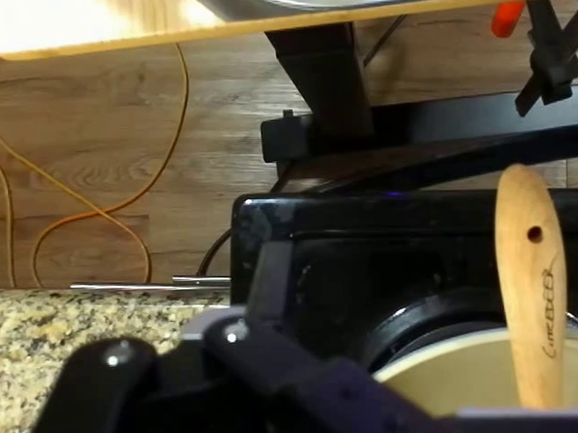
**Question:** Which one is more distant from the lens: pixel (173, 75) or pixel (563, 81)? Tell me briefly.
**Answer:** It would be pixel (173, 75).

**Question:** Which one is more distant from the lens: pixel (166, 196) or pixel (330, 381)? Tell me briefly.
**Answer:** It would be pixel (166, 196).

**Question:** Which one is more distant from the lens: pixel (319, 340) or pixel (401, 147)? Tell me briefly.
**Answer:** It would be pixel (401, 147).

**Question:** So how far away from us is pixel (391, 312) in this picture? Roughly is fine. Tell me briefly.
**Answer:** Depth: 38cm.

**Question:** how far is it pixel (563, 81) to pixel (330, 381)
Roughly is fine. Tell me briefly.
**Answer:** Around 43cm, point to point.

**Question:** Pixel (401, 147) and pixel (173, 75): distance? Roughly is fine. Tell me briefly.
**Answer:** Best guess: 49cm.

**Question:** How far apart are pixel (166, 196) and pixel (391, 312) in real space, point to point? Roughly is fine. Tell me briefly.
**Answer:** Looks like 102cm.

